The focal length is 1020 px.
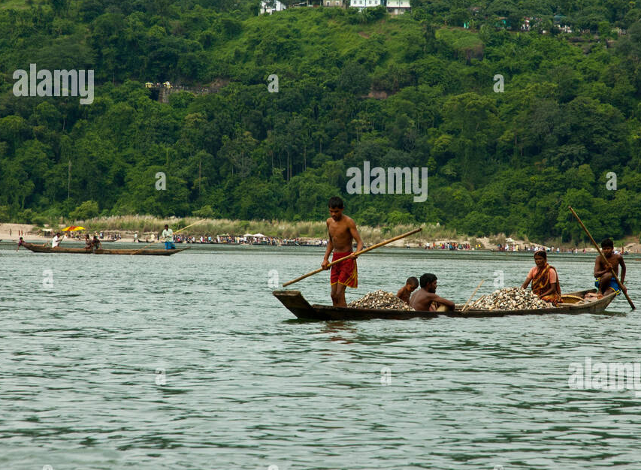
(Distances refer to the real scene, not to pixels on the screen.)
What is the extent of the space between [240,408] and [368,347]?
22.4 feet

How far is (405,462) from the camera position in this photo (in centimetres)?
1120

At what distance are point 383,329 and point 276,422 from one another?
11.3 metres

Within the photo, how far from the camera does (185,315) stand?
2866 cm

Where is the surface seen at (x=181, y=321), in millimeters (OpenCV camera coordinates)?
(-3603, 2255, 26898)

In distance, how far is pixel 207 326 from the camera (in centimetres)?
2573

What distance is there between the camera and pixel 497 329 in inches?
998

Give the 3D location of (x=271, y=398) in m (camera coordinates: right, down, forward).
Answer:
(-0.72, 2.41, 15.19)

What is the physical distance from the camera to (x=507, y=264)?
226ft

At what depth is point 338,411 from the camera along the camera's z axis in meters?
14.1

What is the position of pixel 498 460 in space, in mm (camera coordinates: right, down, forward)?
(1992, 2528, 11370)

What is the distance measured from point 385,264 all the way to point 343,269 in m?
47.8

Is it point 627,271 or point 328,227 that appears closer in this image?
point 328,227

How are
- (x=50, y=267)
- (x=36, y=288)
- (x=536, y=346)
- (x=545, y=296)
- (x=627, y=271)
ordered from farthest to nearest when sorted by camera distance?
(x=627, y=271) → (x=50, y=267) → (x=36, y=288) → (x=545, y=296) → (x=536, y=346)

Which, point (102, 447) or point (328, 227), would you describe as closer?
point (102, 447)

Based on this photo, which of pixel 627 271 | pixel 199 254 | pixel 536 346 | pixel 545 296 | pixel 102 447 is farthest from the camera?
pixel 199 254

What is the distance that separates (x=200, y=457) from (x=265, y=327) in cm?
1384

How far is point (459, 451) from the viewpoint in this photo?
11.8m

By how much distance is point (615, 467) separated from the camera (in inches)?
433

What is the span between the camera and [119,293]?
3610 centimetres

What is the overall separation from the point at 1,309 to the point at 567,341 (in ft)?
51.3

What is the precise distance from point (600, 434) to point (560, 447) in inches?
42.1
